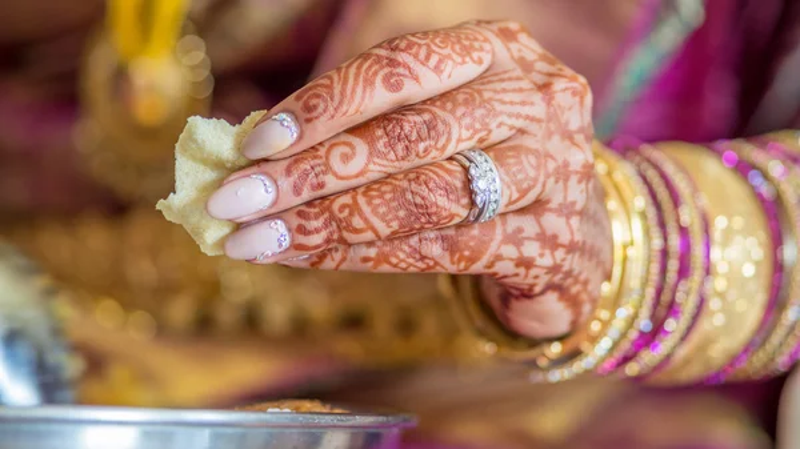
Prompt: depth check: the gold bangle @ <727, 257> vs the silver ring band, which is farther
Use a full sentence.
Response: Of the two, the gold bangle @ <727, 257> and the silver ring band, the farther is the gold bangle.

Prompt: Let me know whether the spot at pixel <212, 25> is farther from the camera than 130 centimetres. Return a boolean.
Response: False

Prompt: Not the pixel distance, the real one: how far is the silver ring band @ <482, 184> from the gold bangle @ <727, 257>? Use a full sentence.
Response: The actual distance between the silver ring band @ <482, 184> and the gold bangle @ <727, 257> is close to 10.6 centimetres.

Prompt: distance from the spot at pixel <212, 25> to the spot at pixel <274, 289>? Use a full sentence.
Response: The spot at pixel <274, 289> lies at a distance from the spot at pixel <212, 25> of about 10.9 centimetres.

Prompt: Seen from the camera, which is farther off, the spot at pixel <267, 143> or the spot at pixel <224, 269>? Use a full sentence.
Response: Comparing the spot at pixel <224, 269> and the spot at pixel <267, 143>, the more distant object is the spot at pixel <224, 269>.

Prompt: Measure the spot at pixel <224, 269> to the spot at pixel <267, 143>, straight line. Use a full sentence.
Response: The direct distance between the spot at pixel <224, 269> and the spot at pixel <267, 143> works out to 22.2 centimetres.

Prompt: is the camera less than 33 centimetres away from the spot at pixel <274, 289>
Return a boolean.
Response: False

